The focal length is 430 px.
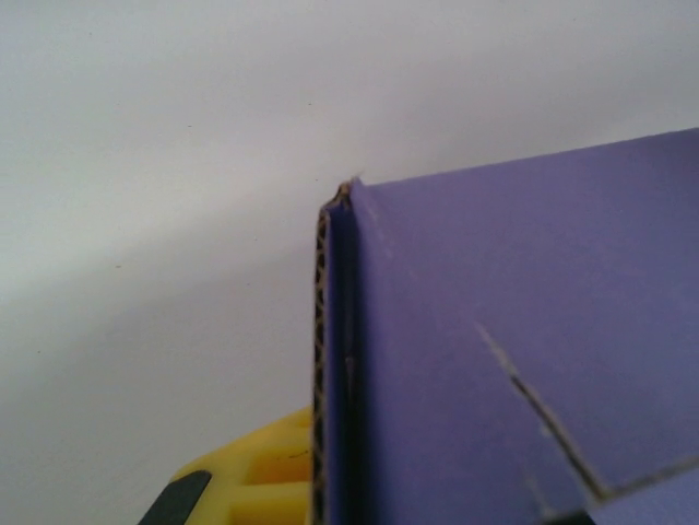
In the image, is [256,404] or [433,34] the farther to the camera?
[433,34]

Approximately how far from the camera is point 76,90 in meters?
0.238

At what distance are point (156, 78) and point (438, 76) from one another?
18.5cm

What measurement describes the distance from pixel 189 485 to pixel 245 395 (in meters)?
0.079

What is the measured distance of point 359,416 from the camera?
0.081m

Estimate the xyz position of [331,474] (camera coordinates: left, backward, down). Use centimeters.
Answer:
(0.2, -6.3, 3.1)

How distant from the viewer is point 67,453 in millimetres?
122

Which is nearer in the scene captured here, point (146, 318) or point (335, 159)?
point (146, 318)

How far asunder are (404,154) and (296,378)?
0.465ft

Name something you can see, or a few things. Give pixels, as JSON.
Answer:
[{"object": "paper box", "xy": [524, 329]}]

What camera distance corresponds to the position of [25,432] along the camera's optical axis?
0.124 metres

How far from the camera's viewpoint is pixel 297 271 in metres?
0.174

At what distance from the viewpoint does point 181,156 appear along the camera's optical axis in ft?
0.695

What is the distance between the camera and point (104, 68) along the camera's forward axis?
10.05 inches

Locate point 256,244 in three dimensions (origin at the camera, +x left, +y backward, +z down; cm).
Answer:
(3.8, -18.1, -0.8)

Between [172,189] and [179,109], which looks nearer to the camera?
[172,189]

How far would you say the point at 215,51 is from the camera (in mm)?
285

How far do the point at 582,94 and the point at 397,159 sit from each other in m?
0.175
